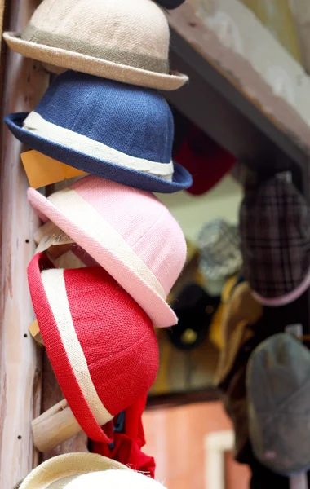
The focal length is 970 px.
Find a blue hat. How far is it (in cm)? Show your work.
Location: (105, 131)
Edge pixels: (9, 115), (190, 177)
Size in pixels = sqrt((190 - 9)**2 + (177 - 115)**2) = 191 px
Real size ~ 26.2 cm
Depth = focal length * real size / size in pixels = 970 * 26.2 / 191 = 133.1 cm
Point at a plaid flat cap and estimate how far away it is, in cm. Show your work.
Location: (219, 250)
Edge pixels: (218, 279), (219, 219)
Size in pixels = sqrt((219 - 218)**2 + (279 - 219)**2) = 60 px
Real size ~ 18.1 cm
Depth = focal length * real size / size in pixels = 970 * 18.1 / 60 = 292.6 cm
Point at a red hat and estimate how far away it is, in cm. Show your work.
Location: (93, 341)
Edge pixels: (42, 253), (122, 410)
Size in pixels = sqrt((122 - 42)**2 + (410 - 253)**2) = 176 px
Real size ~ 23.1 cm
Depth = focal length * real size / size in pixels = 970 * 23.1 / 176 = 127.3 cm
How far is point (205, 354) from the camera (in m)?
3.12
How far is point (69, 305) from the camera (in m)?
1.26
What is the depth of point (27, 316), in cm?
137.3
